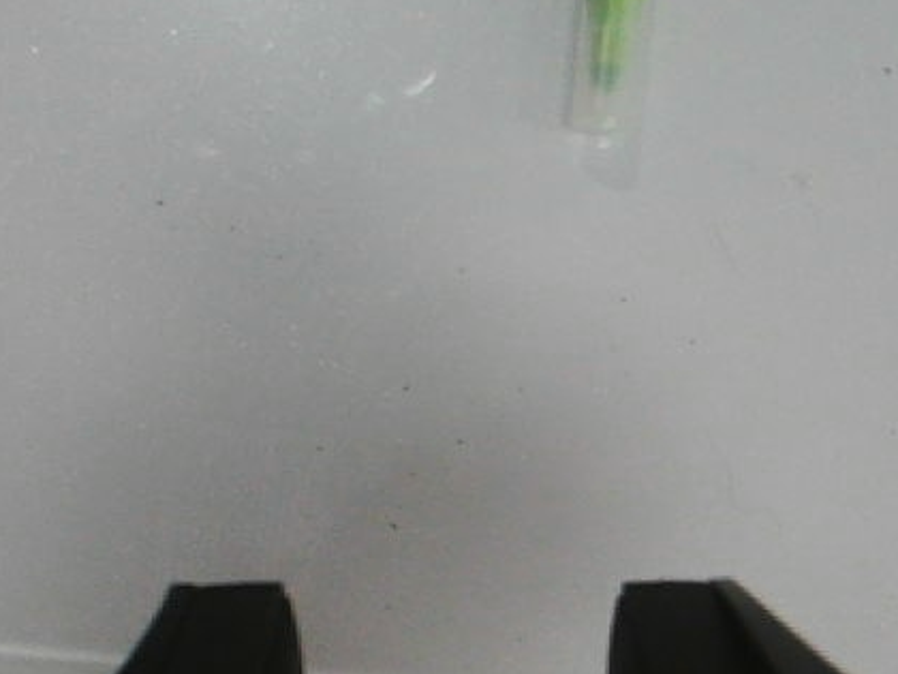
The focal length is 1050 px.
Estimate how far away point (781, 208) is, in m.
0.294
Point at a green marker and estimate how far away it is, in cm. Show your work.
Location: (614, 9)
Edge pixels: (586, 8), (641, 13)
Size in the image = sqrt((641 - 586)**2 + (13 - 8)**2) = 55 px
Real size ~ 1.6 cm
Depth = focal length * real size / size in the image = 1050 * 1.6 / 55 = 30.5 cm
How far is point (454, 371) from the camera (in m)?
0.291
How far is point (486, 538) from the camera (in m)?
0.283
